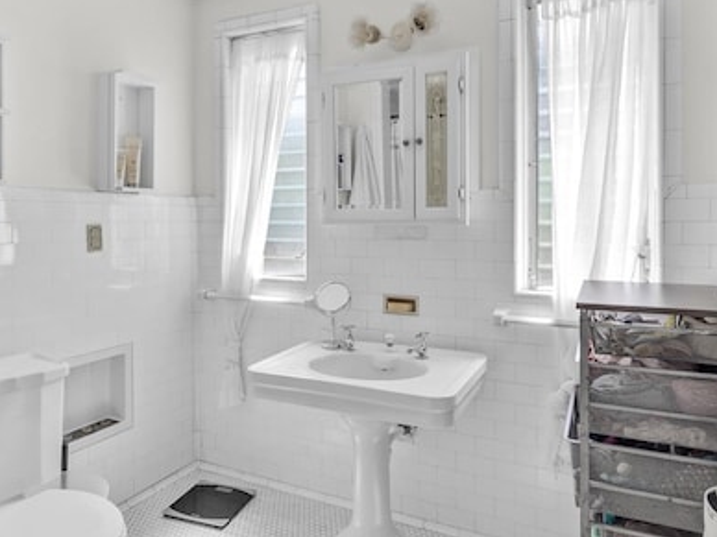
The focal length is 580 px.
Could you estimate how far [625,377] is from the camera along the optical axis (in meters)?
1.67

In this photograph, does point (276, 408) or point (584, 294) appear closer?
point (584, 294)

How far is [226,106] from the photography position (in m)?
2.99

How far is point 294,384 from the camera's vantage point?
85.8 inches

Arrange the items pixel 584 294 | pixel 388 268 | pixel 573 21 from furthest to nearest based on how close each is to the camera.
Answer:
1. pixel 388 268
2. pixel 573 21
3. pixel 584 294

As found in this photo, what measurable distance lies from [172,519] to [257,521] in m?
0.39

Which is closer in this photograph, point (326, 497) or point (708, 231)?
point (708, 231)

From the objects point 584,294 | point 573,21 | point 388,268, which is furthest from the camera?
point 388,268

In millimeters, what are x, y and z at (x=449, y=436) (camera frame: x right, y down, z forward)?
(394, 724, 2623)

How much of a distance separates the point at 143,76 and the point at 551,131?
189cm

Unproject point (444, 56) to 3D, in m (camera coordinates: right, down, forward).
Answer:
(0.35, -0.87, 2.32)

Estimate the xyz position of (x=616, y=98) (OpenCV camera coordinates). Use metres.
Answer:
(0.97, -0.64, 2.18)

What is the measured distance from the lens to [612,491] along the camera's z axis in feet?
5.59

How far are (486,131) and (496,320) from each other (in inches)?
31.2

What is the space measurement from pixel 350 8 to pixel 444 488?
222 centimetres

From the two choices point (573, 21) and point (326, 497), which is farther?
point (326, 497)

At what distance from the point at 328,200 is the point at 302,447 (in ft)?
4.10

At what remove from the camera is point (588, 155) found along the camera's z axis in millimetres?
2245

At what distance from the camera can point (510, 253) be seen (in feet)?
8.00

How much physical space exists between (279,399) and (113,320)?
38.7 inches

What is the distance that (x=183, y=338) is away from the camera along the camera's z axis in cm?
311

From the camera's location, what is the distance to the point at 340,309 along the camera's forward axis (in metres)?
2.63

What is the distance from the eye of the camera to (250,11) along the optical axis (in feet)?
9.46
